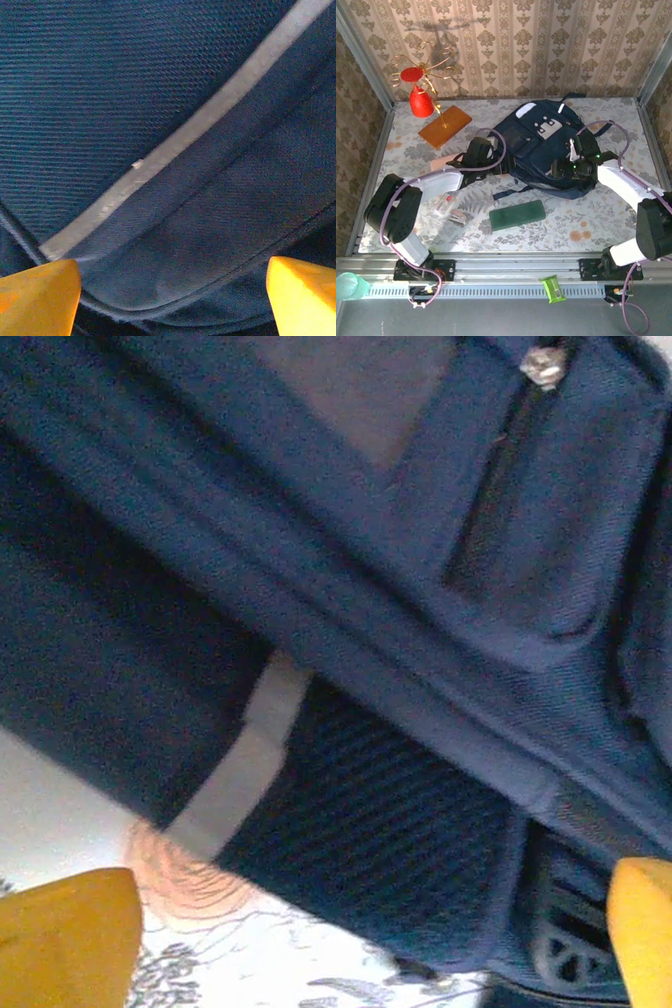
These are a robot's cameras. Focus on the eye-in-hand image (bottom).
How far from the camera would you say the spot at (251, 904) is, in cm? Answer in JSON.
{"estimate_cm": 16.2}
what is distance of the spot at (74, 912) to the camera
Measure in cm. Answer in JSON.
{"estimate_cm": 7.8}
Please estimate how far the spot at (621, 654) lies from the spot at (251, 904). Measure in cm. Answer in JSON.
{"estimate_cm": 12.3}
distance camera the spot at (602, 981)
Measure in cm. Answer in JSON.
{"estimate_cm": 14.6}
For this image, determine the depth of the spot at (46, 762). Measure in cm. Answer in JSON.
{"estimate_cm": 14.8}
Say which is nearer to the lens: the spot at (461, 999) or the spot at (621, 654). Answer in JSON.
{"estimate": "spot at (621, 654)"}
